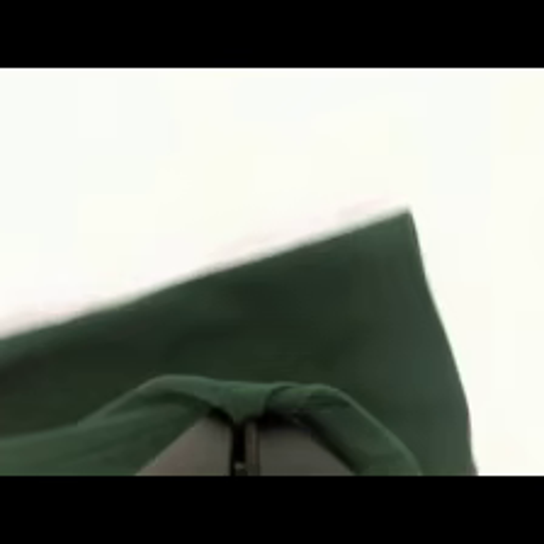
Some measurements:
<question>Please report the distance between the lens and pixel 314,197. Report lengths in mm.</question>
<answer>Looks like 279 millimetres.</answer>
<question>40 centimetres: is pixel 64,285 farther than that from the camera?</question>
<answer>no</answer>
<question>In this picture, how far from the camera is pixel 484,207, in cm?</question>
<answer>Approximately 25 centimetres.</answer>
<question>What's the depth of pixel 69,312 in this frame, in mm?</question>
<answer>Around 338 millimetres.</answer>
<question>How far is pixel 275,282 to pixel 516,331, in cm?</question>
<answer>Looks like 11 centimetres.</answer>
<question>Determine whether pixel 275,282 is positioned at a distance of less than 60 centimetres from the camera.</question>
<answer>yes</answer>
